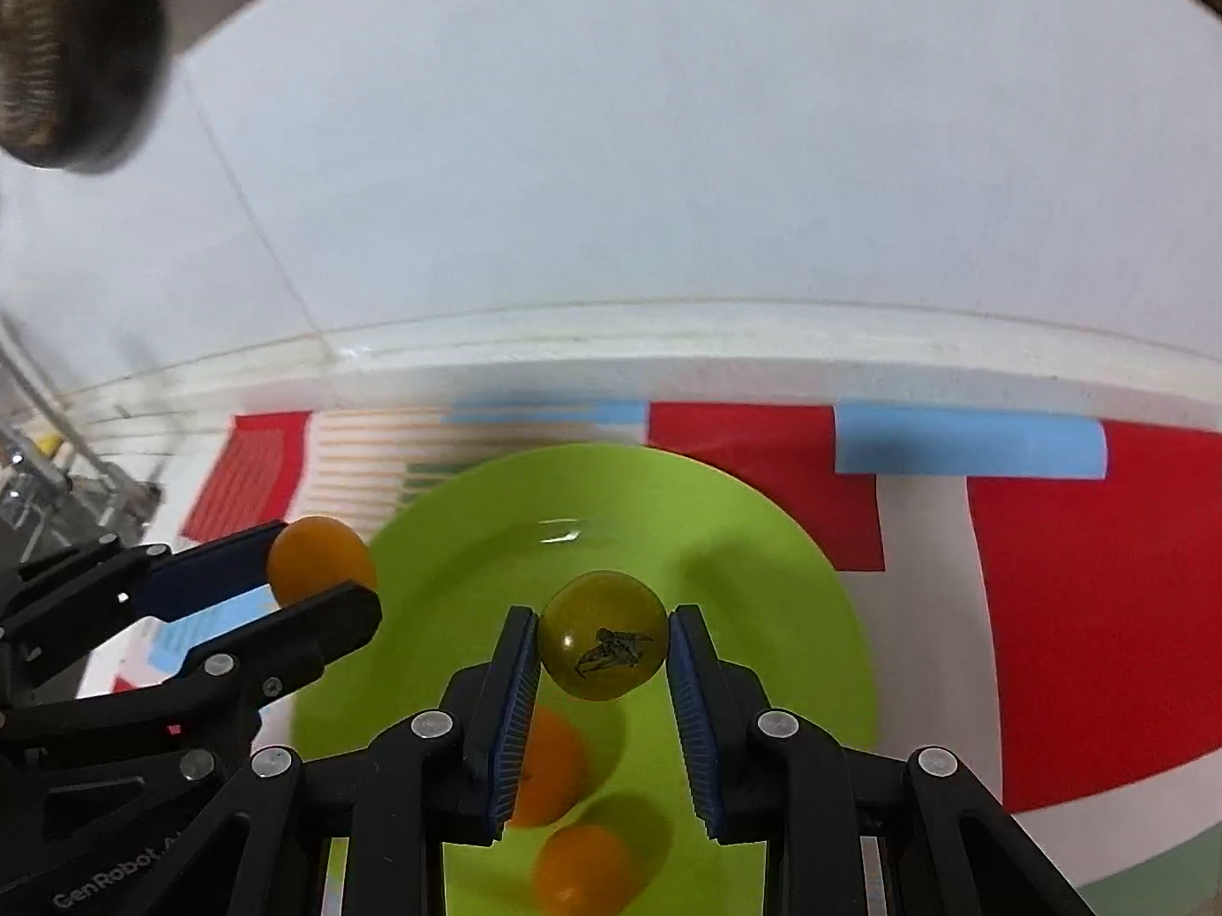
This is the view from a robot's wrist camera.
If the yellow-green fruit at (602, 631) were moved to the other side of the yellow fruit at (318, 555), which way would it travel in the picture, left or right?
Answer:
left
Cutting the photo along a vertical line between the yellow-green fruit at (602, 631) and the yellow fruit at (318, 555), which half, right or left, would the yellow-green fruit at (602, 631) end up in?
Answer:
right
